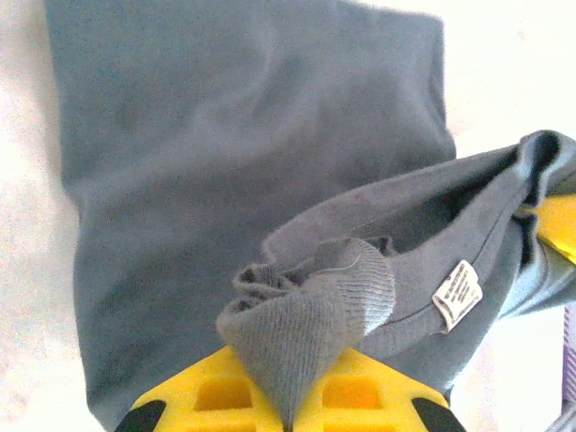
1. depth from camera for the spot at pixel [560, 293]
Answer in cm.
21.1 centimeters
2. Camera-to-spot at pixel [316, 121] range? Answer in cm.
23.3 centimeters
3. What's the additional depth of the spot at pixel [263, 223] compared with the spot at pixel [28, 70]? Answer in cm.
6.6 centimeters
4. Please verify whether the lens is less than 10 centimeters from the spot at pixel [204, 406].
yep
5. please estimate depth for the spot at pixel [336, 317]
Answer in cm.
7.1 centimeters
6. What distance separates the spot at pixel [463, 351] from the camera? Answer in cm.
17.8 centimeters
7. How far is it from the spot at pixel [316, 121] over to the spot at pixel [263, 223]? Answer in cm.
7.6 centimeters
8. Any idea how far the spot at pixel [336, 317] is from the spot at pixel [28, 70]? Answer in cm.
15.1 centimeters
